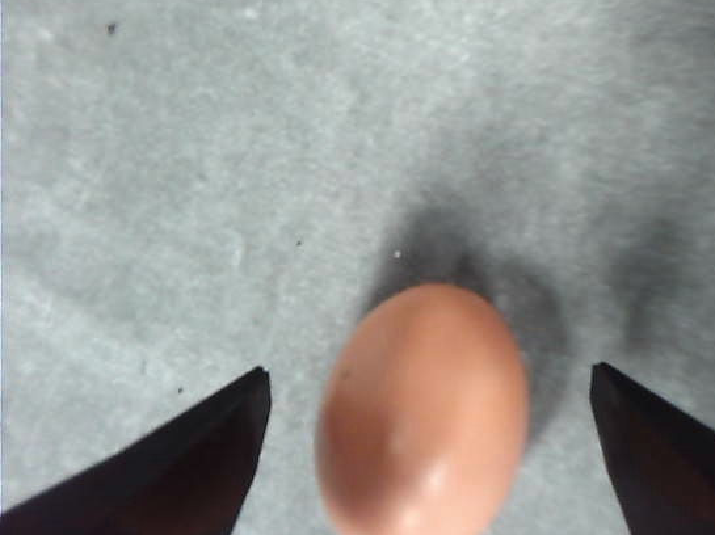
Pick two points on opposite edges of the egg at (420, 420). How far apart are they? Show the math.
Actual size: about 4.3 cm
Edge pixels: (319, 420), (528, 420)
Size in the image = 528 - 319 = 209 px
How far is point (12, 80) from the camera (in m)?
0.176
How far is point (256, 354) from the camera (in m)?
0.157
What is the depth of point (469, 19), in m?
0.148
